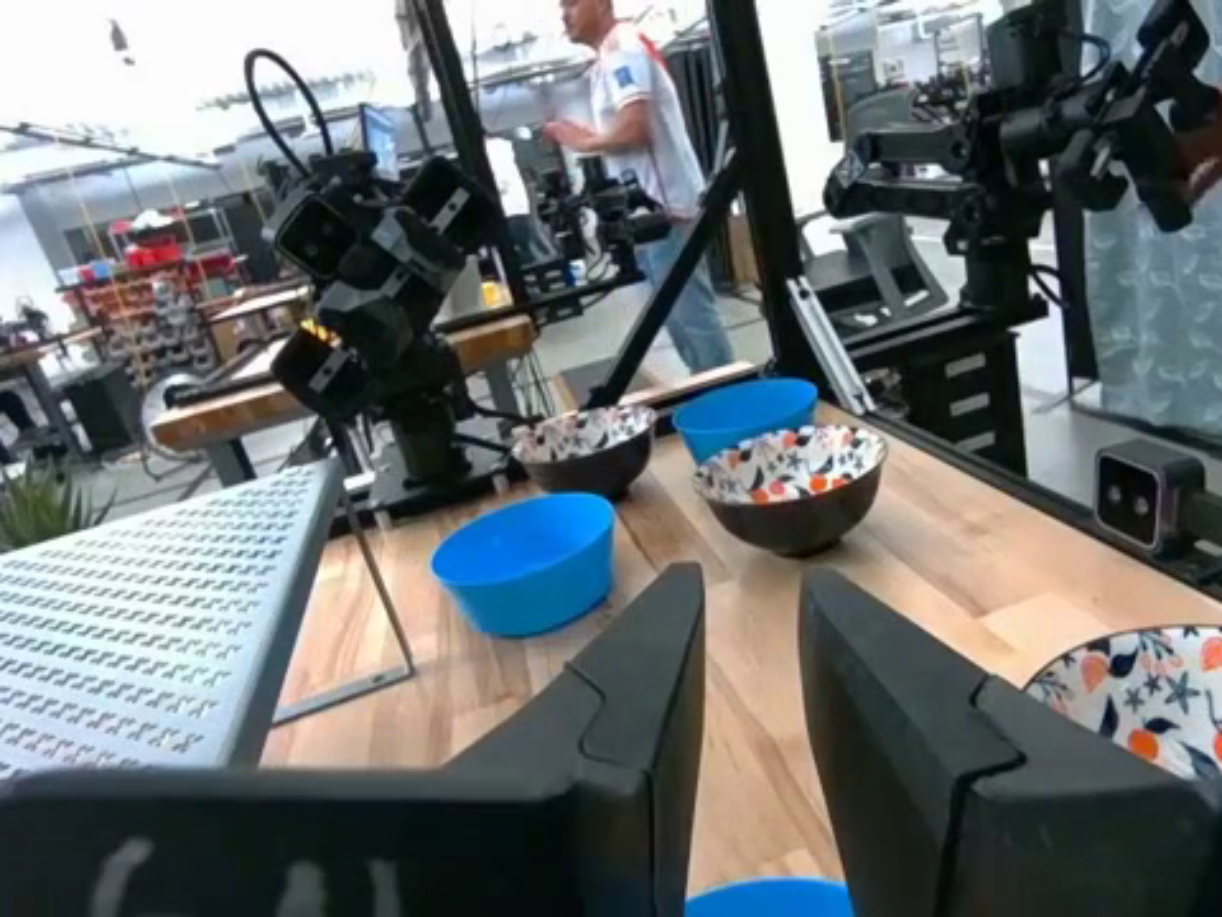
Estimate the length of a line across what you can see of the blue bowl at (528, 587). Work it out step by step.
True span ≈ 10.8 cm
Opposite edges: (450, 595), (612, 541)
Span in the image = √((612 - 450)² + (595 - 541)²) = 171 px
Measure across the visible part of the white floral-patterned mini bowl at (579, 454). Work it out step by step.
True span ≈ 12.7 cm
Opposite edges: (512, 453), (650, 453)
Span in the image = 650 - 512 = 138 px
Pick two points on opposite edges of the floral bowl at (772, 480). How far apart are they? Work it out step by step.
True span ≈ 12.8 cm
Opposite edges: (698, 491), (877, 491)
Span in the image = 877 - 698 = 179 px
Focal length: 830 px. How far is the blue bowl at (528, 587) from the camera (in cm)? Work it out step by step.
Depth = focal length × true span / span in the image = 830 × 10.8 / 171 = 52.4 cm
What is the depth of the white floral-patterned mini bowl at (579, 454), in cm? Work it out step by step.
Depth = focal length × true span / span in the image = 830 × 12.7 / 138 = 76.4 cm
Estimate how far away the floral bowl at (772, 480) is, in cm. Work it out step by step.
Depth = focal length × true span / span in the image = 830 × 12.8 / 179 = 59.4 cm
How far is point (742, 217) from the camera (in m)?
0.891
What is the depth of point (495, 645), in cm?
53.1
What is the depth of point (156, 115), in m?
3.993
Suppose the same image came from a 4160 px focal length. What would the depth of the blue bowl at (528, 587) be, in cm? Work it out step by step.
Depth = focal length × true span / span in the image = 4160 × 10.8 / 171 = 262.7 cm
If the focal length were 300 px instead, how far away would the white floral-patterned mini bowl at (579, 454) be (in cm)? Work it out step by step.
Depth = focal length × true span / span in the image = 300 × 12.7 / 138 = 27.6 cm
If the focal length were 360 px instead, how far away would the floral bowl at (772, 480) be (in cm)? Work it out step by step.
Depth = focal length × true span / span in the image = 360 × 12.8 / 179 = 25.7 cm
